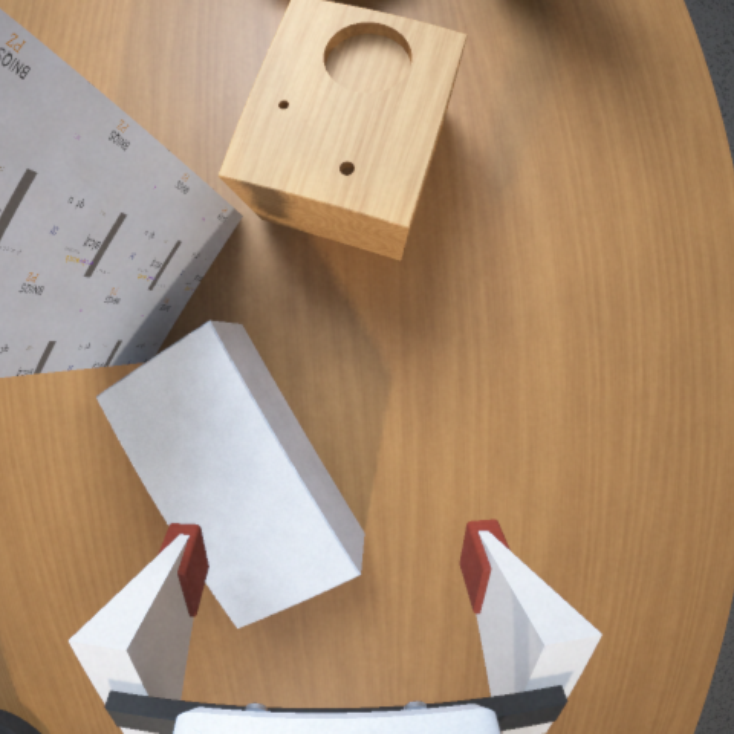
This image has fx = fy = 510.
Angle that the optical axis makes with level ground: 87 degrees
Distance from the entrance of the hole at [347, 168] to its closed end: 0.3 in
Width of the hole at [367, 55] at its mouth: 1.3 in
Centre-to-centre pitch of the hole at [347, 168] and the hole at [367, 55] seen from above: 1.9 in
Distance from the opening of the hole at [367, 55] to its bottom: 0.3 in
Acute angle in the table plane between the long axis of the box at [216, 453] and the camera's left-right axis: 60 degrees
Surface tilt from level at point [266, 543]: 0 degrees
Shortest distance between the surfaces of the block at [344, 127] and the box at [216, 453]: 2.1 in
